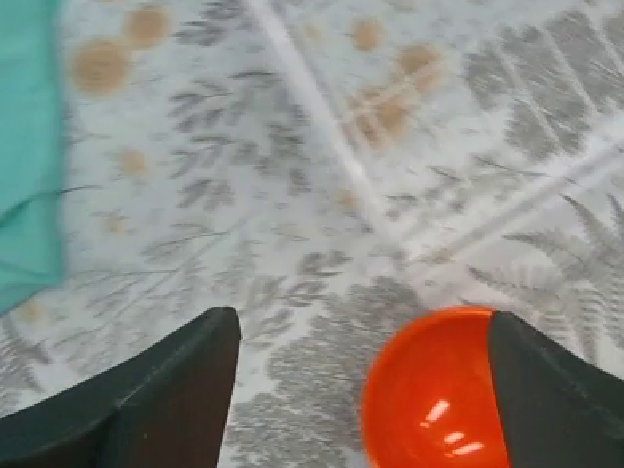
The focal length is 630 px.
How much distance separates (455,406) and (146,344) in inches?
7.75

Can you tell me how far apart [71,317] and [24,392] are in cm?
5.7

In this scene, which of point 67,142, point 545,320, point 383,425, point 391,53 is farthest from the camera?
point 67,142

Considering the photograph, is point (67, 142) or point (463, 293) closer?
point (463, 293)

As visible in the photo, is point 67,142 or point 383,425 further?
point 67,142

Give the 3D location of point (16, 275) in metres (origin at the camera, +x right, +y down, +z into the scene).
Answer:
(-0.181, 0.026, 0.400)

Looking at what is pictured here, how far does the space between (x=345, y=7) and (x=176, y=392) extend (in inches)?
13.38

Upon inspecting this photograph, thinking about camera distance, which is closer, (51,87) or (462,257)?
(462,257)

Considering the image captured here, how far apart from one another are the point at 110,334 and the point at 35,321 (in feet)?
0.167

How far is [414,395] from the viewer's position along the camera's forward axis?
1.086 feet

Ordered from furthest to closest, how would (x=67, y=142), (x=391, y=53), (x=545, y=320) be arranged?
(x=67, y=142)
(x=391, y=53)
(x=545, y=320)

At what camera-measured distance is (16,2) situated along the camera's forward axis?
1.308 feet

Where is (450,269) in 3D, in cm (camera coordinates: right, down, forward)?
(8.5, 2.1, 37.6)

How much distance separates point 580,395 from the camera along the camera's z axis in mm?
88

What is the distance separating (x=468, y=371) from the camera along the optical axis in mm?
330

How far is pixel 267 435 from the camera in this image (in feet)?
1.272

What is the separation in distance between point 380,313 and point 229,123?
153mm

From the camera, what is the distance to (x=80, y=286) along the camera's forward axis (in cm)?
41.3

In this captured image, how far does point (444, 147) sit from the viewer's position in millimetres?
382

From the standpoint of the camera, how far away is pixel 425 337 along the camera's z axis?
316 millimetres

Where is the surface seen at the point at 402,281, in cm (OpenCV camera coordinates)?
(5.6, 2.9, 38.0)

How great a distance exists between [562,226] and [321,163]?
15.2 cm

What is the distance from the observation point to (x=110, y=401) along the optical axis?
90mm
